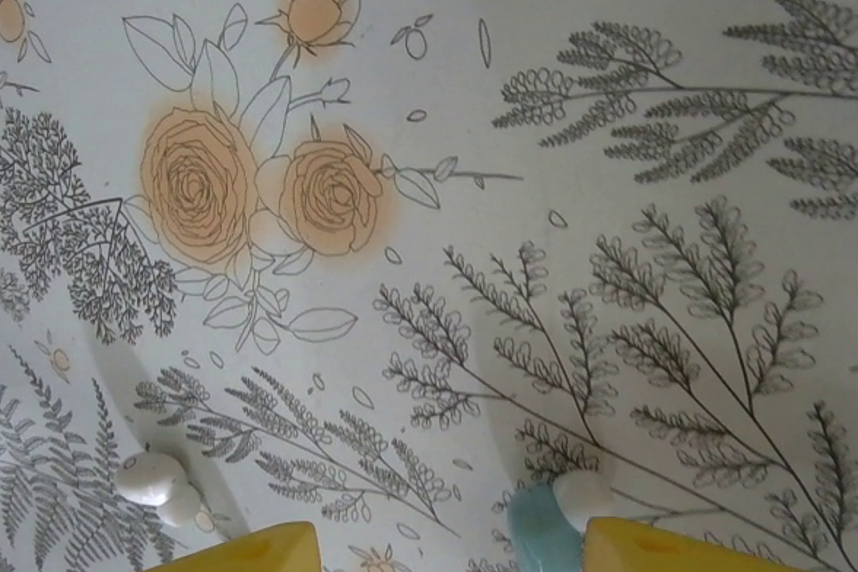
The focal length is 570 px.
**Question:** If I widen the canvas only on the side opposite where the white earbud @ column 155, row 483 lies relative to the gripper, do I extend the left or right edge?
**Answer:** right

**Question:** In the camera image, which one lacks the other on its left side: the teal earbud @ column 545, row 543 or the white earbud @ column 155, row 483?
**Answer:** the white earbud

